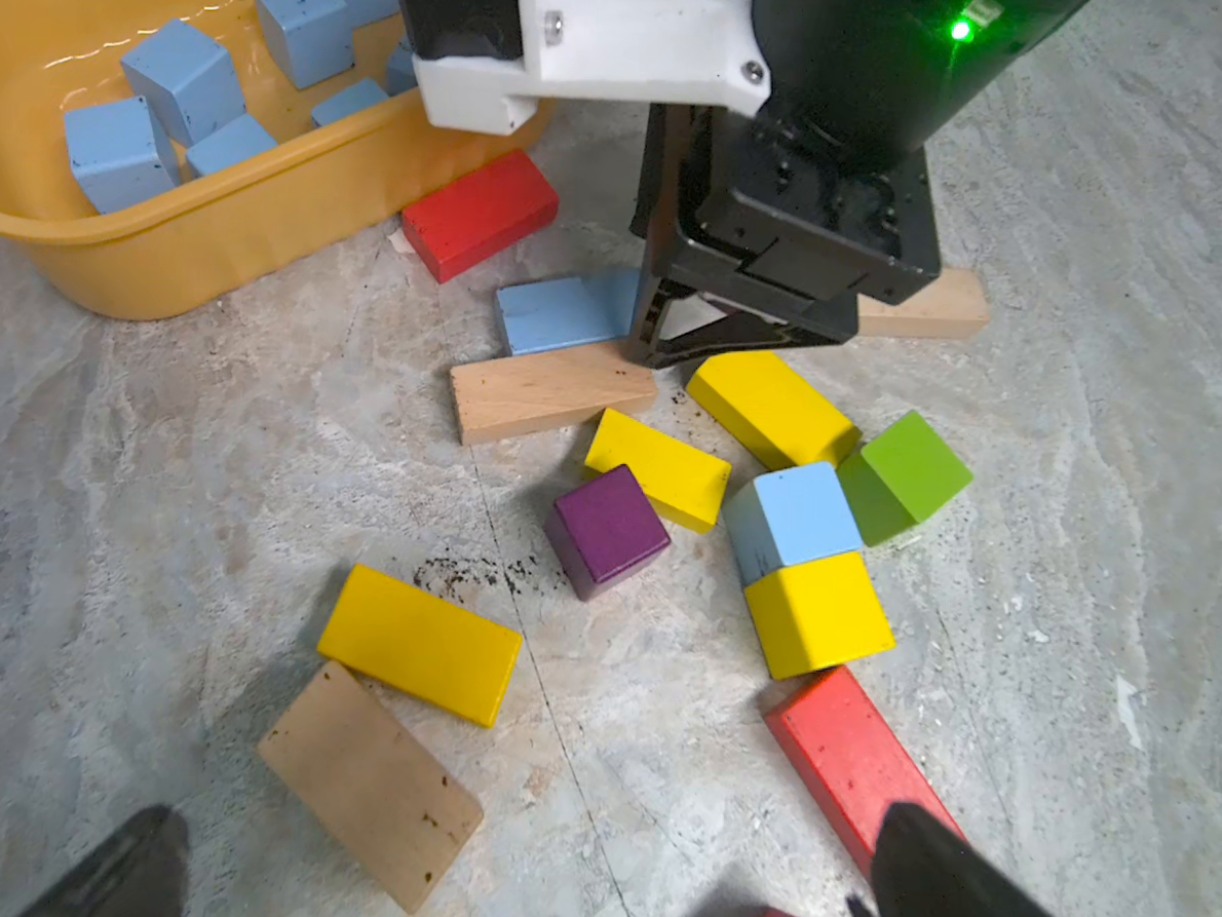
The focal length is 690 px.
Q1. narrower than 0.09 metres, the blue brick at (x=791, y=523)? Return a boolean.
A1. True

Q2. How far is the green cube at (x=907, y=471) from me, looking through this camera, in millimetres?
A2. Its depth is about 239 millimetres.

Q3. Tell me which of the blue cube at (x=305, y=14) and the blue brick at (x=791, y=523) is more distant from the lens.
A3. The blue cube is further.

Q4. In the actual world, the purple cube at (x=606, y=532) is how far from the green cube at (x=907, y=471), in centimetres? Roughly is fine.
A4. 11 centimetres or so.

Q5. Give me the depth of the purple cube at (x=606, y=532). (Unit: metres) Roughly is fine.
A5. Roughly 0.22 metres.

